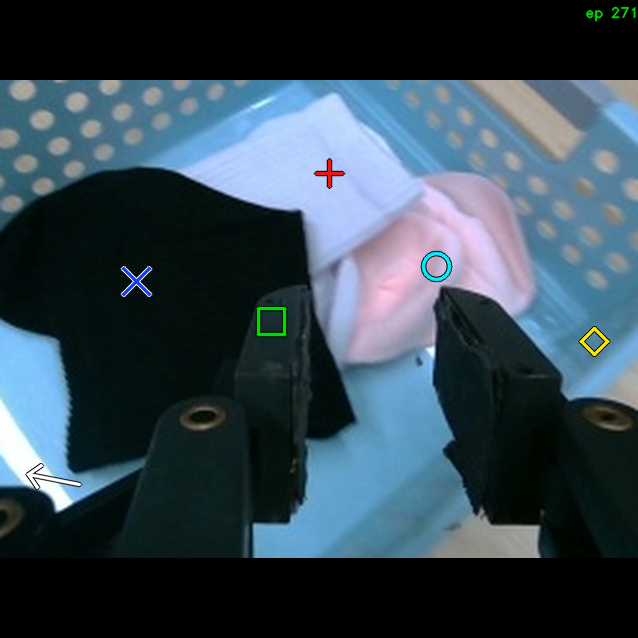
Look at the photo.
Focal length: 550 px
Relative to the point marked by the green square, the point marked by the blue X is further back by 114 millimeters.
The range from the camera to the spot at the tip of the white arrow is 216 millimeters.
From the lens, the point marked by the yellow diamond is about 190 millimeters away.
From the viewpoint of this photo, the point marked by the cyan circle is 227 millimeters away.
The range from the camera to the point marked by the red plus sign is 230 millimeters.
